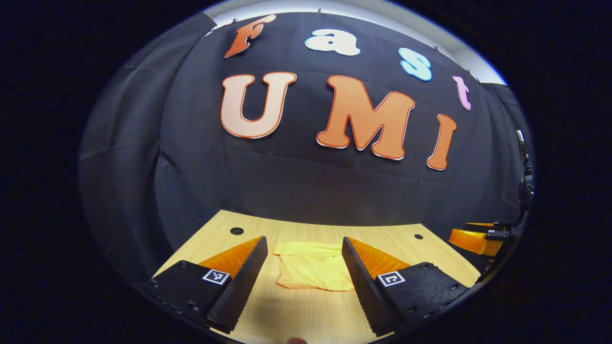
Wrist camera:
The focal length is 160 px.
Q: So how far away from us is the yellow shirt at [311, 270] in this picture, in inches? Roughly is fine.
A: around 15 inches
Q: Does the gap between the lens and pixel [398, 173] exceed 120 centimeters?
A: nope
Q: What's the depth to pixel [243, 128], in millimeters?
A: around 513 millimeters
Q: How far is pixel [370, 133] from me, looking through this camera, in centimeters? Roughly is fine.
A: around 52 centimeters
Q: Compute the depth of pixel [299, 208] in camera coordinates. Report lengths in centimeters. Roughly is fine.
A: around 65 centimeters
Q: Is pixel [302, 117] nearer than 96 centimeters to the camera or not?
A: yep
